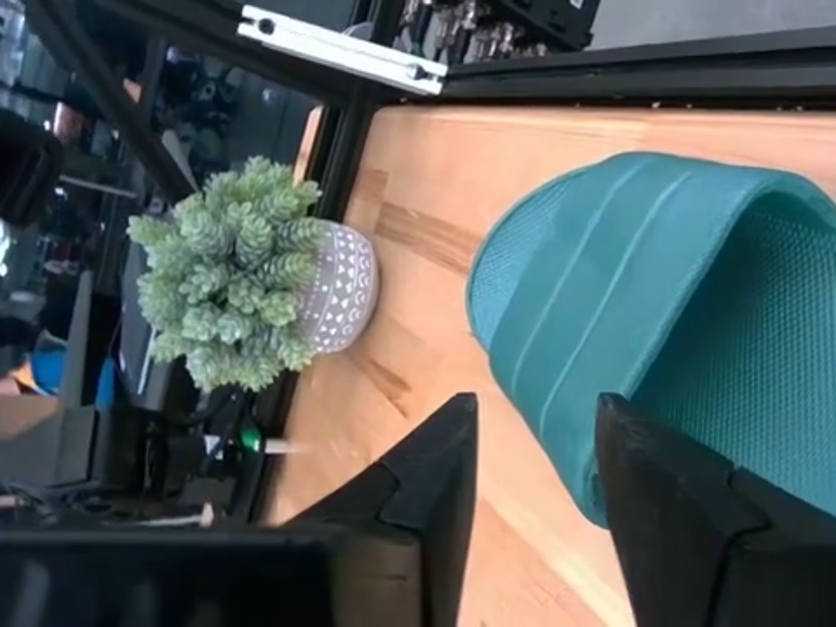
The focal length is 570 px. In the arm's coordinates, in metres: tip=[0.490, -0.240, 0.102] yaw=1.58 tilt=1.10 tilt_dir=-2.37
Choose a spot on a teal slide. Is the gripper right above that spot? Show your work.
Teal slide: pixel (683, 288)
Where the gripper would land: (800, 453)
Error right in the image: about 0.008 m (as if seen from straight overhead; perspective puts the point's pixel left of the landing spot)
Error up in the image: about 0.035 m
Image right, in the arm's axes = (cos(yaw), sin(yaw)) = (cos(1.58), sin(1.58)) = (-0.009, 1.000)
Image up, in the arm's axes = (-sin(yaw), cos(yaw)) = (-1.000, -0.009)
Move = error right * image right + error up * image up = 0.008 * (-0.009, 1.000) + 0.035 * (-1.000, -0.009) = (-0.035, 0.008) m
Target = tip + move = (0.490, -0.240) + (-0.035, 0.008) = (0.455, -0.232) m
Length of the move = sqrt((-0.035)^2 + 0.008^2) = 0.036 m
Lined up (within 0.02 m)? 0.036 >= 0.02, so no
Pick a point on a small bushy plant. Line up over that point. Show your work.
Small bushy plant: pixel (230, 246)
Where the gripper would land: (800, 453)
Error right in the image: about -0.250 m
Error up in the image: about 0.137 m
Image right, in the arm's axes = (cos(yaw), sin(yaw)) = (cos(1.58), sin(1.58)) = (-0.009, 1.000)
Image up, in the arm's axes = (-sin(yaw), cos(yaw)) = (-1.000, -0.009)
Move = error right * image right + error up * image up = -0.250 * (-0.009, 1.000) + 0.137 * (-1.000, -0.009) = (-0.135, -0.251) m
Target = tip + move = (0.490, -0.240) + (-0.135, -0.251) = (0.355, -0.491) m
Length of the move = sqrt((-0.135)^2 + (-0.251)^2) = 0.285 m
Lined up to begin with (within 0.02 m)? 0.285 >= 0.02, so no
